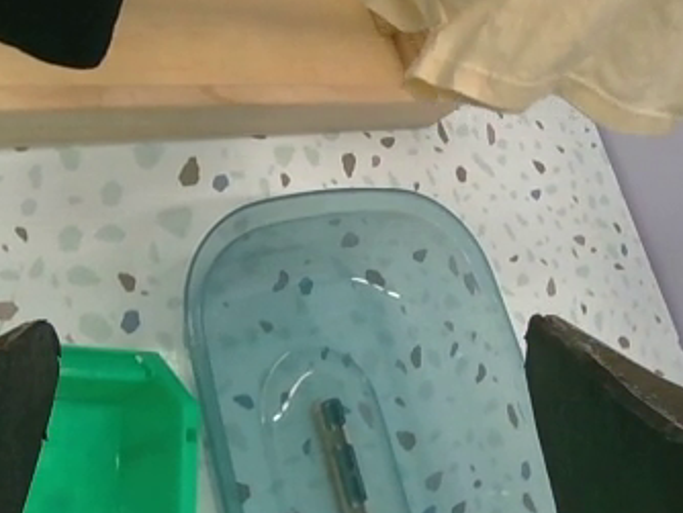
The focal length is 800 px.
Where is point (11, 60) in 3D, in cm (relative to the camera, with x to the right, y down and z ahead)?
(-21.7, -12.9, 51.3)

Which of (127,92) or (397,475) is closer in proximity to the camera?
(127,92)

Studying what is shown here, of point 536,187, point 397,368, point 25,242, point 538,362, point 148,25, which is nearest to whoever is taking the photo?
point 538,362

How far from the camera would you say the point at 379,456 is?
0.60 m

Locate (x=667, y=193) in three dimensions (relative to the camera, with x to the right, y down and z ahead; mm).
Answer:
(376, -74, 915)

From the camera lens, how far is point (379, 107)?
0.66 m

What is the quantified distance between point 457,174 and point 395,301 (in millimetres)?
171

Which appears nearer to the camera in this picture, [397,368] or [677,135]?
[397,368]

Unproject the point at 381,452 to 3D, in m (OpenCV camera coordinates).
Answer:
(0.029, 0.144, 0.602)

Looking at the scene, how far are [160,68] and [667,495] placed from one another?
55.1 cm

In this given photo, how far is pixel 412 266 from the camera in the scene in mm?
666

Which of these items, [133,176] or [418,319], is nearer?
[133,176]

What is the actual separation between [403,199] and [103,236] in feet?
0.69

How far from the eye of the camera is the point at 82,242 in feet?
1.68

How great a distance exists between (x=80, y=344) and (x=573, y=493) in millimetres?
414

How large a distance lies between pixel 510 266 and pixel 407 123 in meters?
0.17

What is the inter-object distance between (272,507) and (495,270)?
329 millimetres

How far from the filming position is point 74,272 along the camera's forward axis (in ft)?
1.65

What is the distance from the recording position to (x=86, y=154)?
1.745 feet

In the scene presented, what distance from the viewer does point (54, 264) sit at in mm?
494

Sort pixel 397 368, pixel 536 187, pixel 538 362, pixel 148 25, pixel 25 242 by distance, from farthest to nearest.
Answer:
pixel 536 187
pixel 397 368
pixel 148 25
pixel 25 242
pixel 538 362

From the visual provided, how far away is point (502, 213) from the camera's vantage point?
0.79m

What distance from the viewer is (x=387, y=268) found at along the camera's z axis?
666 mm
